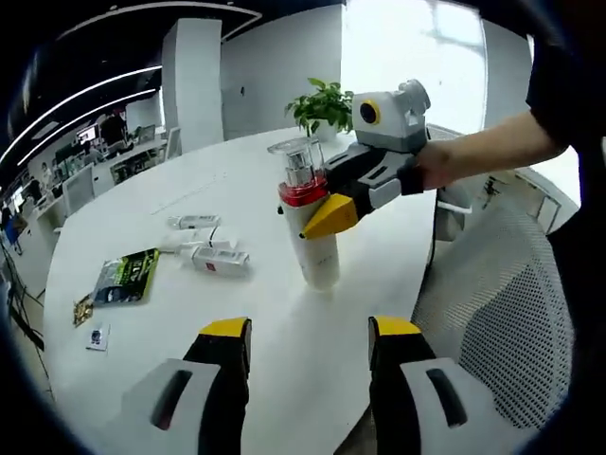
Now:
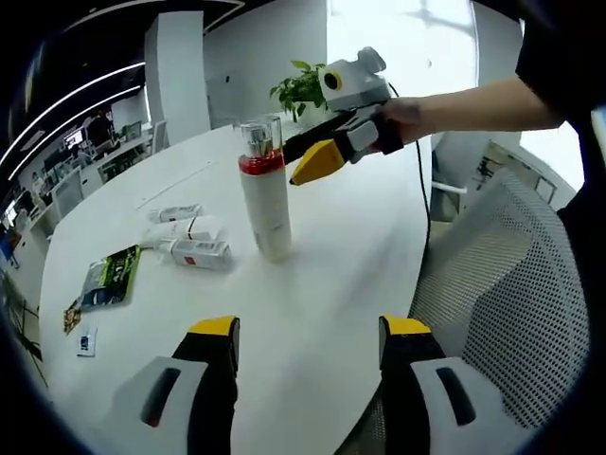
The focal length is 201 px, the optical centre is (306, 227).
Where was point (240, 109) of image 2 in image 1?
[254, 122]
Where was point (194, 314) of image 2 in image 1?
[213, 316]
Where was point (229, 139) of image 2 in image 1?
[244, 152]
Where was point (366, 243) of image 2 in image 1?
[374, 259]
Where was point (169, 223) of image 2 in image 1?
[188, 230]
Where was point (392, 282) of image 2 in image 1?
[395, 295]
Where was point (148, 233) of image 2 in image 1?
[167, 238]
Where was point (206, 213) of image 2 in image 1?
[225, 224]
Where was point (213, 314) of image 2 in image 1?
[227, 316]
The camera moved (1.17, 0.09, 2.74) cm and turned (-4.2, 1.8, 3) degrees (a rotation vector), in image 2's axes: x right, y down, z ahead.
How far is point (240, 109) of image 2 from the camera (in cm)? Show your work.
In image 1: (254, 122)
Lens distortion: too large to triangulate
Estimated depth ≈ 274.6 cm
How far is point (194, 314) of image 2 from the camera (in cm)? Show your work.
In image 1: (213, 316)
Lens distortion: too large to triangulate
Estimated depth ≈ 18.7 cm
